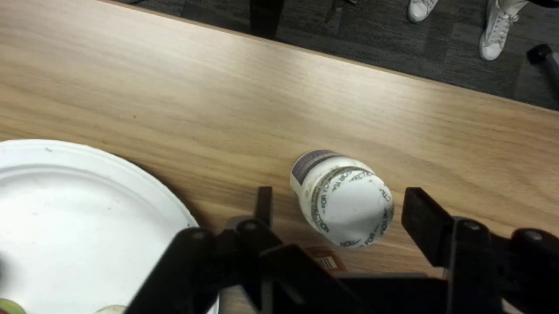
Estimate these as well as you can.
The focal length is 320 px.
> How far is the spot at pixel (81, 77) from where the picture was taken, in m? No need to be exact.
0.22
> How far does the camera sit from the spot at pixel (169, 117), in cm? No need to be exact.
23
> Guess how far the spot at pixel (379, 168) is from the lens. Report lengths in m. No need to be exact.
0.24
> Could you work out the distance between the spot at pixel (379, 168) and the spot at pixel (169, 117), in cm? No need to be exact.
16
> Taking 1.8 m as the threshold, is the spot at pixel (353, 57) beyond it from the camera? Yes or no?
No
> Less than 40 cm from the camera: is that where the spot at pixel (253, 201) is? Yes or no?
Yes
